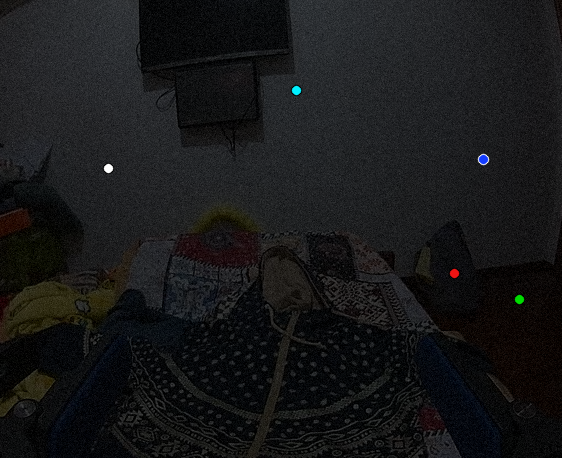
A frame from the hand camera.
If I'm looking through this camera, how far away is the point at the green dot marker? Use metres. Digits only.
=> 1.5
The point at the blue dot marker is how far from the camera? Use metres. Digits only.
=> 1.6
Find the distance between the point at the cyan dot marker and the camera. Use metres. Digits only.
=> 1.5
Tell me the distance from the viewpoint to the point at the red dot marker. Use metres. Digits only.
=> 1.5
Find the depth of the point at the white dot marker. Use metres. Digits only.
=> 1.6
